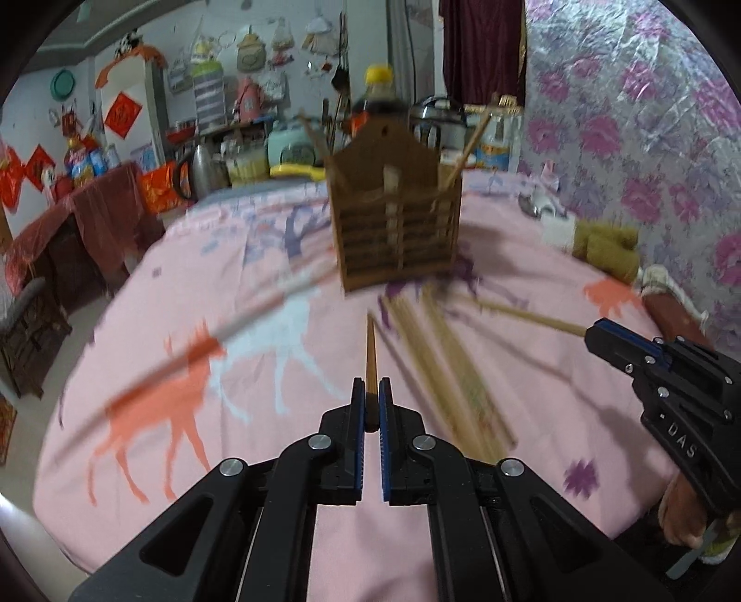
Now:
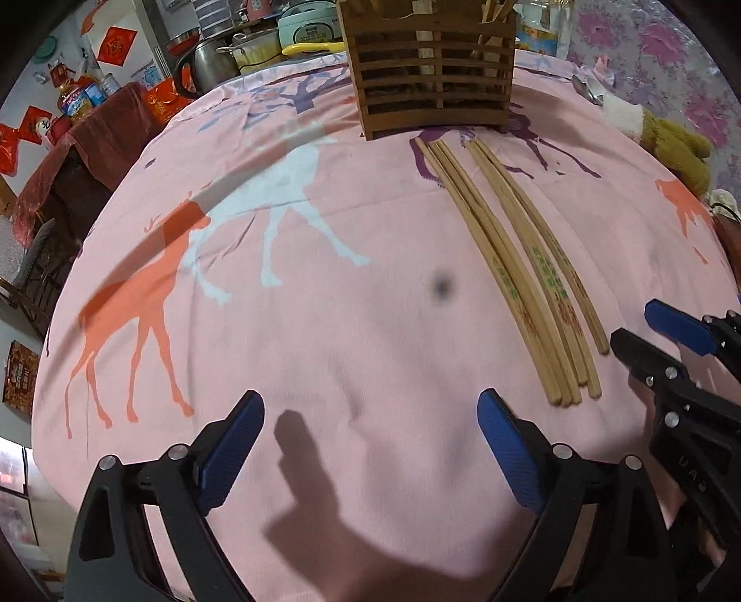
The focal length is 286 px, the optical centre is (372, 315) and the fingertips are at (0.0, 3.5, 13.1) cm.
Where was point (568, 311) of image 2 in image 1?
[486, 421]
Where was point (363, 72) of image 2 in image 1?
[344, 242]
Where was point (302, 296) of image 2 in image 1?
[306, 421]
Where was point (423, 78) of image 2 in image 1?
[389, 245]
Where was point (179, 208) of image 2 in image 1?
[200, 339]
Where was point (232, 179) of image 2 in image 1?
[242, 320]
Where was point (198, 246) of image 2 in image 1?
[220, 374]
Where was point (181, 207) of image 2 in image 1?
[202, 338]
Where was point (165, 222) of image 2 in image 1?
[190, 350]
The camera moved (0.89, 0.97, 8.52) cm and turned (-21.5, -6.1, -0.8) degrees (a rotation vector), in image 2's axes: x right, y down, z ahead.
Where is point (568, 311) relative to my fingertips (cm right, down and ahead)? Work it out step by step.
Match in image 1: (486, 421)
Lens distortion: too large to triangulate
Depth by eye ≈ 12.6 cm
Right of the camera ≈ 10.5 cm
Down from the camera ≈ -0.2 cm
From the fingertips = (right, down, depth) - fingertips = (10.5, -0.2, 12.6) - (0.0, 3.5, 13.1) = (10.5, -3.7, -0.5) cm
Is that point where the fingertips would close? no
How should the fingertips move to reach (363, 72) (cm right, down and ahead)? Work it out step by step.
Match in image 1: (344, 242)
Lens distortion: too large to triangulate
Depth by eye ≈ 16.7 cm
Right of the camera ≈ -0.7 cm
Down from the camera ≈ -19.5 cm
From the fingertips = (right, down, depth) - fingertips = (-0.7, -19.5, 16.7) - (0.0, 3.5, 13.1) = (-0.7, -23.0, 3.6) cm
Is that point where the fingertips would close? no
